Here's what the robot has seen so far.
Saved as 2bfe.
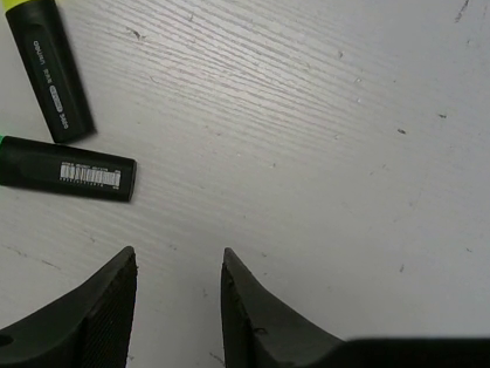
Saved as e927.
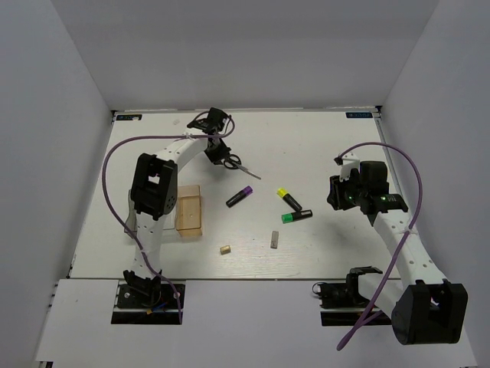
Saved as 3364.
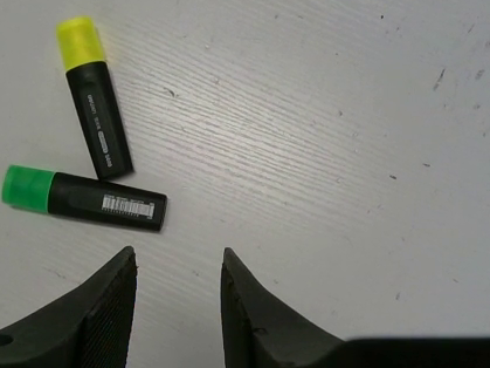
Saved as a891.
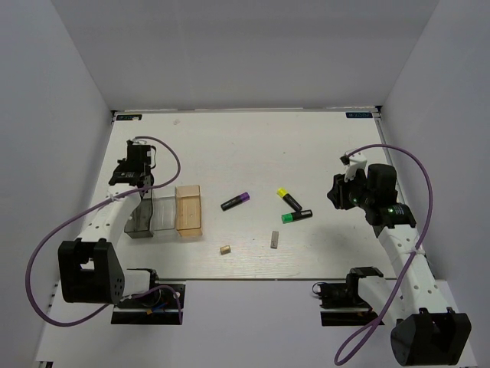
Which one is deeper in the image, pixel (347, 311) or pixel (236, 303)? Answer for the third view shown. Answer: pixel (347, 311)
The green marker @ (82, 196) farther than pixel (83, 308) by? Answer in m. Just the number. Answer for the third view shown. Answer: 0.189
